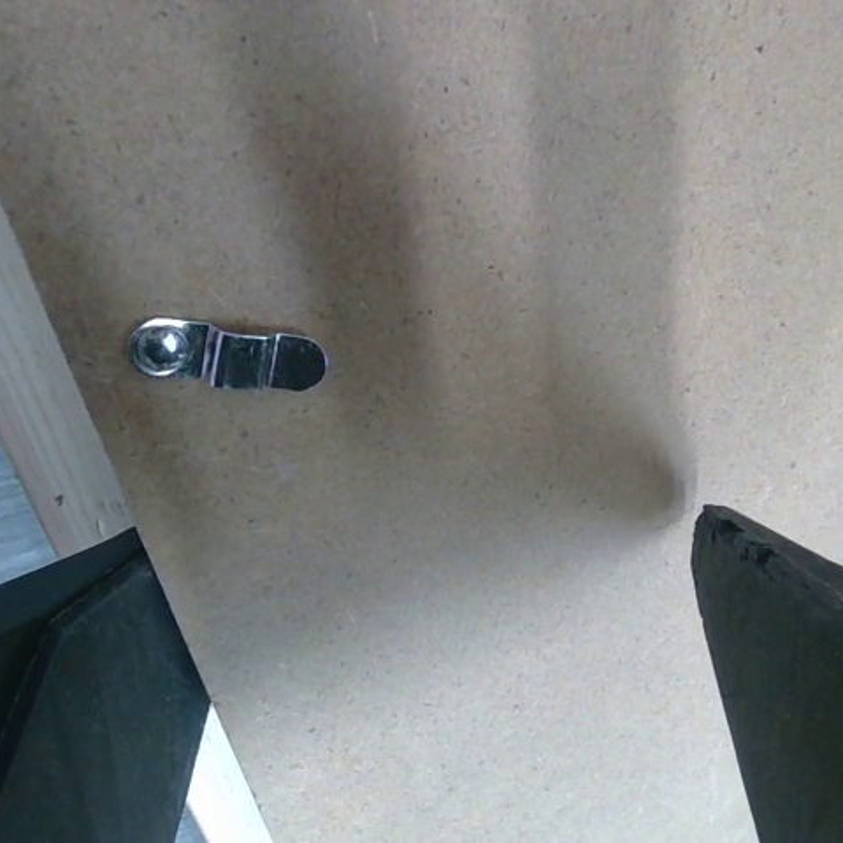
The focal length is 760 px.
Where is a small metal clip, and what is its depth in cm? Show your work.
Position in the image: (178, 350)
Edge pixels: (131, 343), (324, 370)
Size in the image = sqrt((324 - 131)^2 + (370 - 343)^2) = 195 px
Actual size ≈ 2.8 cm
Depth = focal length * actual size / size in the image = 760 * 2.8 / 195 = 10.9 cm
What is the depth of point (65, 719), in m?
0.086
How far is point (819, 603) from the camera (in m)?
0.094
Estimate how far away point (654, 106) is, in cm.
13.2
